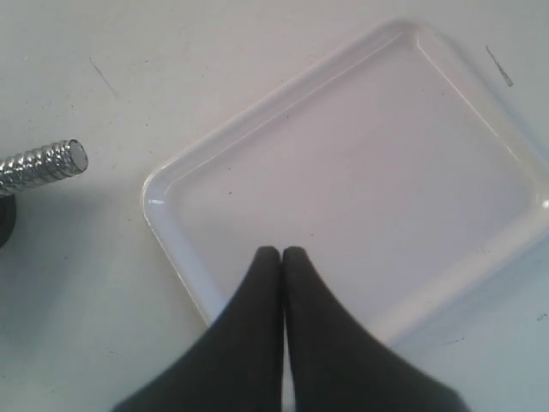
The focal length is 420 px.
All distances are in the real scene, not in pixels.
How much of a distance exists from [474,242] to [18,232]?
0.36 m

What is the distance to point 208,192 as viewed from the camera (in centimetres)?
34.3

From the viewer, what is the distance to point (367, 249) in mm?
326

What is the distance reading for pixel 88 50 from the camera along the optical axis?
0.38m

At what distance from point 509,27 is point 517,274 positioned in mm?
209

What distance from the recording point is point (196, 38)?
37.7cm

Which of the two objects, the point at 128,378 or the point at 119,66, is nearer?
the point at 128,378

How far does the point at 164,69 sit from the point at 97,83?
5.9cm

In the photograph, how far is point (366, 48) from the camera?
36.5 centimetres

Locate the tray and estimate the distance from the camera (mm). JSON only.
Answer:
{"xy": [360, 164], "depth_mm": 342}

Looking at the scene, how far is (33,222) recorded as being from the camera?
0.34 meters

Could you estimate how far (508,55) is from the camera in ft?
1.18

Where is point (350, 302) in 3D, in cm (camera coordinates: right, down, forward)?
(5.8, 8.8, 31.8)

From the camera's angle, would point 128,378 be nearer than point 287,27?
Yes

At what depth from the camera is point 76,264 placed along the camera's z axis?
0.33 m

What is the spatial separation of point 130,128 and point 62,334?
169 millimetres

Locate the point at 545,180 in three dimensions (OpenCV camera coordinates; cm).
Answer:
(21.1, -0.4, 33.2)
